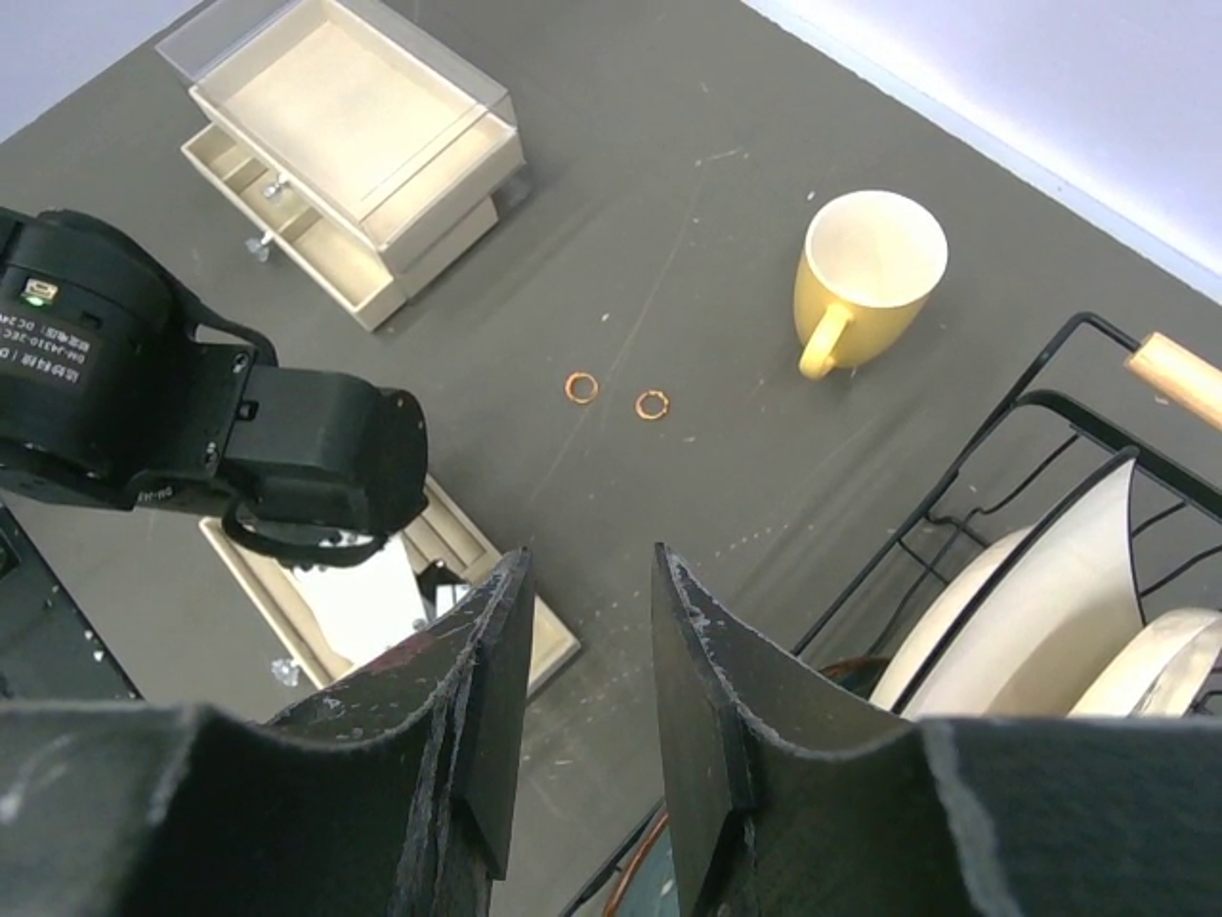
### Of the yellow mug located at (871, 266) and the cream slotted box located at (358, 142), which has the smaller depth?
The yellow mug.

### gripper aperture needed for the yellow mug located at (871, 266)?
Approx. 7.9 centimeters.

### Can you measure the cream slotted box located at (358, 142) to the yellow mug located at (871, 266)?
Approx. 38.4 centimeters.

